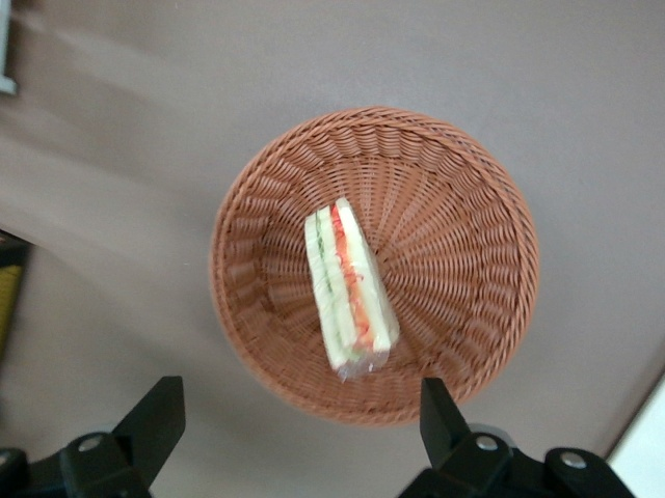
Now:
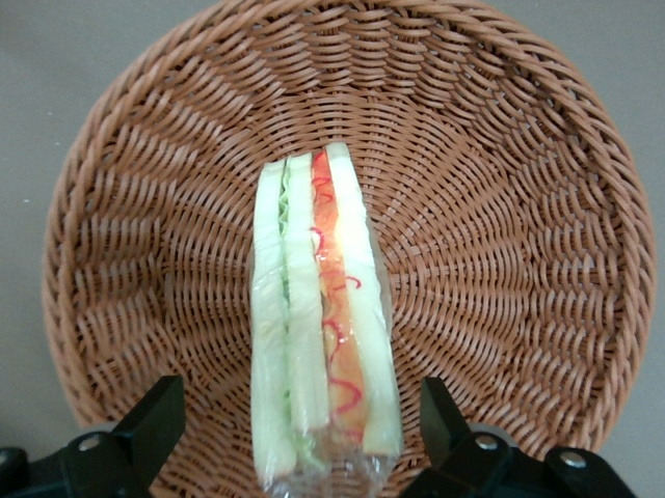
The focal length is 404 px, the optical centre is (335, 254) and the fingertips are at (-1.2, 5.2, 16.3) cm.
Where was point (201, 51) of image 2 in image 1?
[280, 156]
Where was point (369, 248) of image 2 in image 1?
[365, 259]
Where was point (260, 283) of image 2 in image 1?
[317, 286]
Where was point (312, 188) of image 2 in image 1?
[333, 228]
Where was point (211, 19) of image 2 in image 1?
[284, 140]
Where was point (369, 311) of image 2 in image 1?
[368, 291]
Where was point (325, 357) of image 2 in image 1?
[352, 315]
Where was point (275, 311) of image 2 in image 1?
[326, 299]
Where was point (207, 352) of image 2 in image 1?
[285, 298]
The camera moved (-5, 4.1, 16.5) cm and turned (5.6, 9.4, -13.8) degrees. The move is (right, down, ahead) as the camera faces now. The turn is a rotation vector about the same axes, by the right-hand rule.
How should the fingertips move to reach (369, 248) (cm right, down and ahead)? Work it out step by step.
Match in image 1: (365, 259)
Lens distortion: small
With the camera's turn undone = (365, 259) rotated by (-5.6, -9.4, 13.8) degrees = (292, 297)
Disparity in x = 292 − 369 = -77 px
Pixels from centre = 292 − 335 = -43 px
Depth = (focal length × move right − pixels from centre × move ahead) / disparity = (404 × (-5) − (-43) × 16.5) / (-77) = (-2020 − (-709.5)) / (-77) = -1310.5 / (-77) = 17.0 cm
Right of the camera = (x − centre x) × depth / focal length = (369 − 335) × 17.0 / 404 = 1.4 cm
Down from the camera = (y − centre y) × depth / focal length = (248 − 254) × 17.0 / 404 = -0.3 cm
Offset = (right, down, depth) − fingertips = (1.4, -0.3, 17.0) − (-1.2, 5.2, 16.3) = (2.6, -5.5, 0.7) cm
Between the fingers? no
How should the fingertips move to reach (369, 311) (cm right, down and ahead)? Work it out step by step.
Match in image 1: (368, 291)
Lens distortion: small
With the camera's turn undone = (368, 291) rotated by (-5.6, -9.4, 13.8) degrees = (287, 330)
Disparity in x = 287 − 369 = -82 px
Pixels from centre = 287 − 335 = -48 px
Depth = (focal length × move right − pixels from centre × move ahead) / disparity = (404 × (-5) − (-48) × 16.5) / (-82) = (-2020 − (-792)) / (-82) = -1228 / (-82) = 15.0 cm
Right of the camera = (x − centre x) × depth / focal length = (369 − 335) × 15.0 / 404 = 1.3 cm
Down from the camera = (y − centre y) × depth / focal length = (311 − 254) × 15.0 / 404 = 2.1 cm
Offset = (right, down, depth) − fingertips = (1.3, 2.1, 15.0) − (-1.2, 5.2, 16.3) = (2.5, -3.1, -1.3) cm
Between the fingers? no
